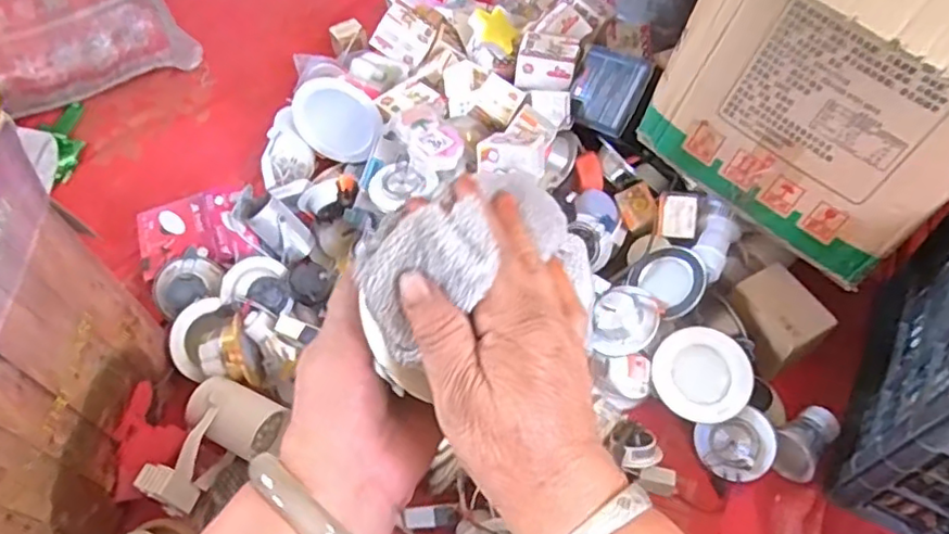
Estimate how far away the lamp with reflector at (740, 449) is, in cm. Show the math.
Opposite edges: (693, 444), (777, 444)
Physical size: about 9.7 cm
Size in pixels = 777 - 693 = 84 px
Focal length: about 680 px
Distance = focal length * physical size / size in pixels = 680 * 9.7 / 84 = 78.5 cm
